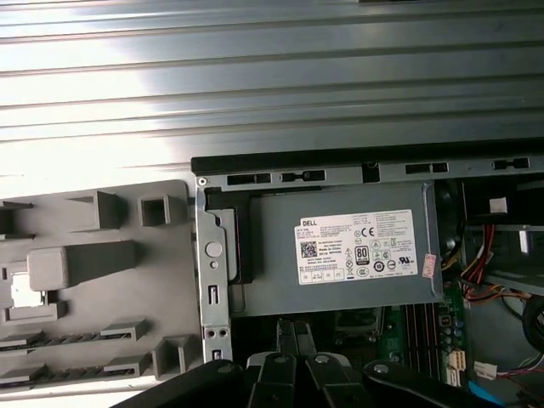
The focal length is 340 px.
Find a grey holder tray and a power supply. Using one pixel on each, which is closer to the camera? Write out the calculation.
Grey holder tray: pixel (102, 254), depth ≈ 29.3 cm
Power supply: pixel (340, 252), depth ≈ 21.7 cm
Compare the depths: 21.7 < 29.3
Closer to the camera: power supply
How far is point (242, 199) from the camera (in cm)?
20.8
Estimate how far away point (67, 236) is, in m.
0.365
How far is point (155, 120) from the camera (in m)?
0.379
